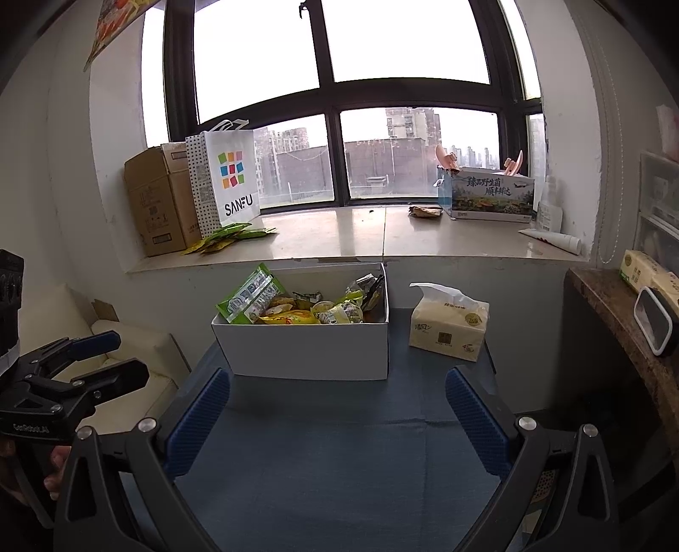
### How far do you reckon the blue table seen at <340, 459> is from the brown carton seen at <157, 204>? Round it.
93 centimetres.

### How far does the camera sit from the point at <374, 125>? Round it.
87 centimetres.

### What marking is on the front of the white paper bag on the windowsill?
It has a grid of colourful squares with the word SANFU below it.

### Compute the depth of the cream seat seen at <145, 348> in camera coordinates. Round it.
77 centimetres.

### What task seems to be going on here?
Sorting or packing snack packets

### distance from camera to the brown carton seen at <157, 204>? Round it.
72 centimetres.

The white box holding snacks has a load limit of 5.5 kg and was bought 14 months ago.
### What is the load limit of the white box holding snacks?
5.5 kg

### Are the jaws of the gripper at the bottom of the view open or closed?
Wide open

